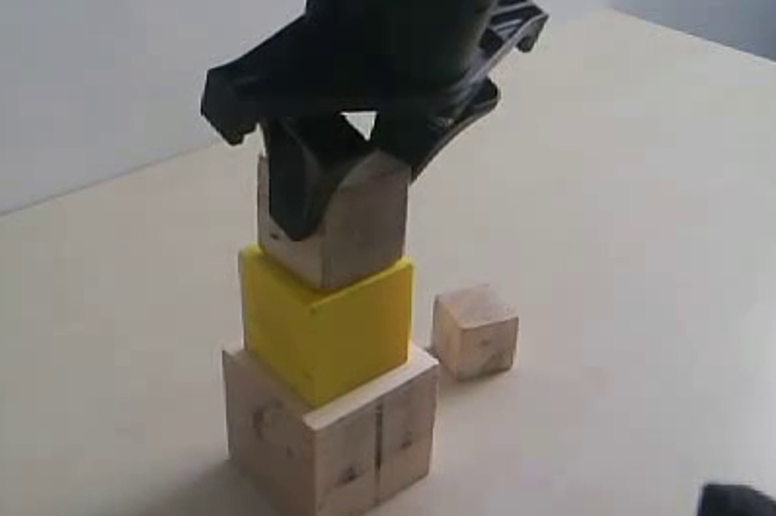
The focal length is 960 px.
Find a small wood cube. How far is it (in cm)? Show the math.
Location: (474, 324)
Edges: (475, 287), (475, 376)
Span in the image = 376 - 287 = 89 px
True span ~ 5.5 cm
Depth = focal length * true span / span in the image = 960 * 5.5 / 89 = 59.3 cm
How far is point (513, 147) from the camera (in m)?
0.84
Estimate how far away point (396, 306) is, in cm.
45.2
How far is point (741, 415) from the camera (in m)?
0.56
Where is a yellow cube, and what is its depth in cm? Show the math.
Location: (326, 343)
Edges: (244, 322), (409, 337)
Span in the image = sqrt((409 - 244)**2 + (337 - 322)**2) = 166 px
True span ~ 8.1 cm
Depth = focal length * true span / span in the image = 960 * 8.1 / 166 = 46.8 cm
